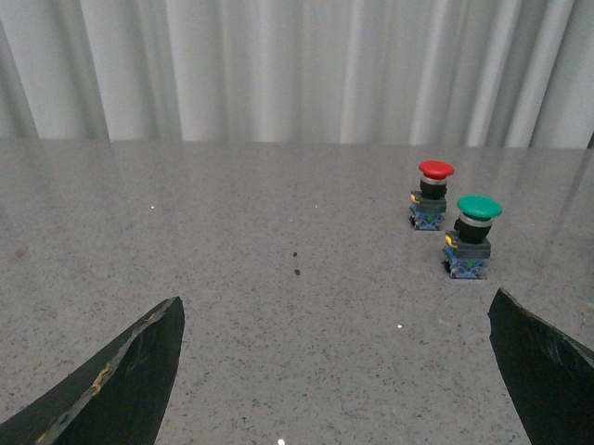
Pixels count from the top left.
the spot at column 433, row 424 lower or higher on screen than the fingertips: Lower.
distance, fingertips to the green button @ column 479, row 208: 27.4 centimetres.
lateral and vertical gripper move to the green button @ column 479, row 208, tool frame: Right: 15.3 centimetres, down: 7.9 centimetres.
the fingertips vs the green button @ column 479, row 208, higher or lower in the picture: Lower.
